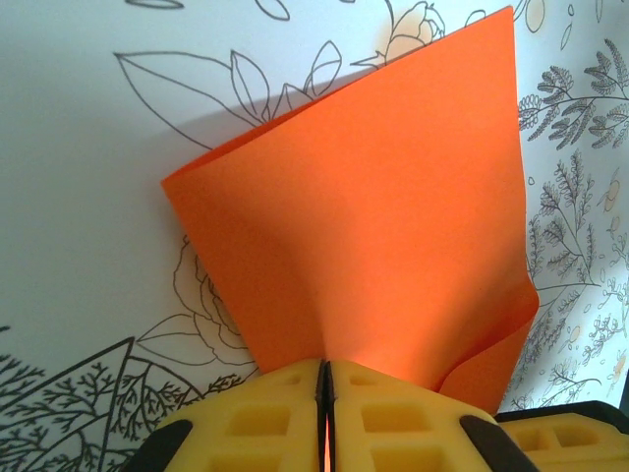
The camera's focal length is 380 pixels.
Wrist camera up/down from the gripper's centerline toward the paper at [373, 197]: Up
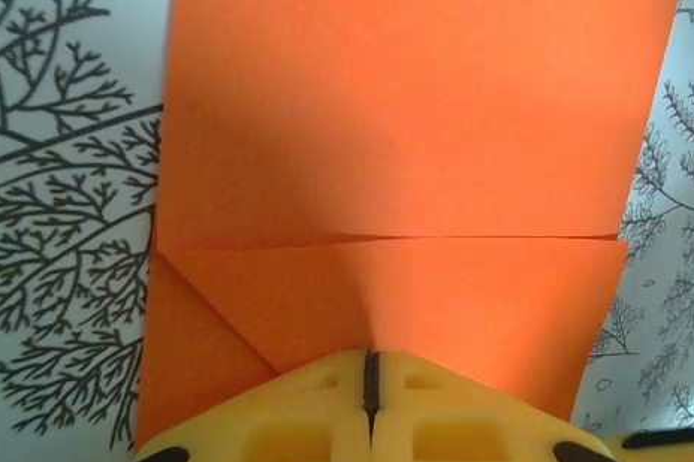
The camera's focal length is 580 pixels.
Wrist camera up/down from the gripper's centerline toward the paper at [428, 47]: Up
